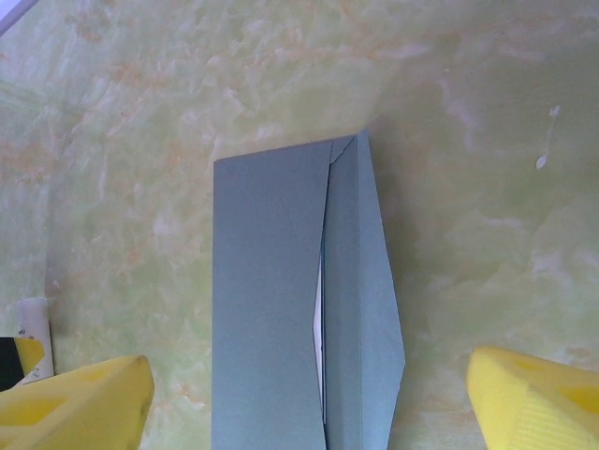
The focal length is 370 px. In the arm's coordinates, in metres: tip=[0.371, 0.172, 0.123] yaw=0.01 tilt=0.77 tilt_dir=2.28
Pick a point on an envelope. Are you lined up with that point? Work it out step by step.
Envelope: pixel (309, 361)
Going straight down, the gripper lands at: (423, 319)
Offset right in the picture ≈ -0.067 m
Offset up in the picture ≈ -0.027 m
Picture right, in the arm's axes = (cos(yaw), sin(yaw)) = (cos(0.01), sin(0.01)) = (1.000, 0.010)
Picture up, in the arm's axes = (-sin(yaw), cos(yaw)) = (-0.010, 1.000)
Move = offset right × picture right + offset up × picture up = -0.067 × (1.000, 0.010) + (-0.027) × (-0.010, 1.000) = (-0.067, -0.028) m
New position = tip + move = (0.371, 0.172) + (-0.067, -0.028) = (0.304, 0.144) m
Distance to move = √((-0.067)² + (-0.028)²) = 0.073 m
Lined up (within 0.02 m)? 0.073 ≥ 0.02, so no
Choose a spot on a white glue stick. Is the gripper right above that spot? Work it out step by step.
White glue stick: pixel (34, 323)
Going straight down, the gripper lands at: (423, 319)
Offset right in the picture ≈ -0.378 m
Offset up in the picture ≈ -0.019 m
Picture right, in the arm's axes = (cos(yaw), sin(yaw)) = (cos(0.01), sin(0.01)) = (1.000, 0.010)
Picture up, in the arm's axes = (-sin(yaw), cos(yaw)) = (-0.010, 1.000)
Move = offset right × picture right + offset up × picture up = -0.378 × (1.000, 0.010) + (-0.019) × (-0.010, 1.000) = (-0.378, -0.023) m
New position = tip + move = (0.371, 0.172) + (-0.378, -0.023) = (-0.007, 0.149) m
Distance to move = √((-0.378)² + (-0.023)²) = 0.379 m
Lined up (within 0.02 m)? 0.379 ≥ 0.02, so no
